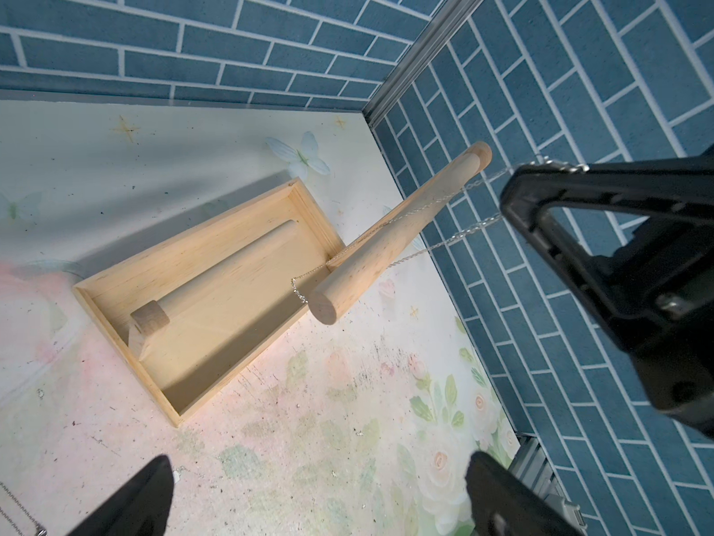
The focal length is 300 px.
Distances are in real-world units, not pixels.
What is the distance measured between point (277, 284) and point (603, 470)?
2.175ft

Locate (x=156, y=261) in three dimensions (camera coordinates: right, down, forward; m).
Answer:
(-0.214, -0.006, 0.296)

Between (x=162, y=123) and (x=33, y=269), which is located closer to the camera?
(x=33, y=269)

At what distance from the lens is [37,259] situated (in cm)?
24.7

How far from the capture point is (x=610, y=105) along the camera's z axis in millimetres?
468

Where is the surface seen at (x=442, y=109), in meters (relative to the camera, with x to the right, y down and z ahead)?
(0.158, -0.281, 0.617)

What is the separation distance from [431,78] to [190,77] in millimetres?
435

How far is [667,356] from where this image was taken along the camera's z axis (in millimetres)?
121

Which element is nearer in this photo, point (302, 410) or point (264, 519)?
point (264, 519)

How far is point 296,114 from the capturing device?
0.530 meters

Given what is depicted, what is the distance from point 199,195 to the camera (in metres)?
0.369

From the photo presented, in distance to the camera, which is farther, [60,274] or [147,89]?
[147,89]

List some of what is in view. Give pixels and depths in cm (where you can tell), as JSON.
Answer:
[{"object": "dowel bar", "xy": [392, 232], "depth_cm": 18.0}, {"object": "necklace", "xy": [465, 232]}]

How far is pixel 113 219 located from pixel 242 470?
0.289 meters

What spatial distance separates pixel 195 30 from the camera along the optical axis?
0.353 meters

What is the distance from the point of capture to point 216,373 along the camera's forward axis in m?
0.311

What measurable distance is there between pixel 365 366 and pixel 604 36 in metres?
0.522

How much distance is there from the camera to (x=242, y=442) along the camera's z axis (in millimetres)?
306
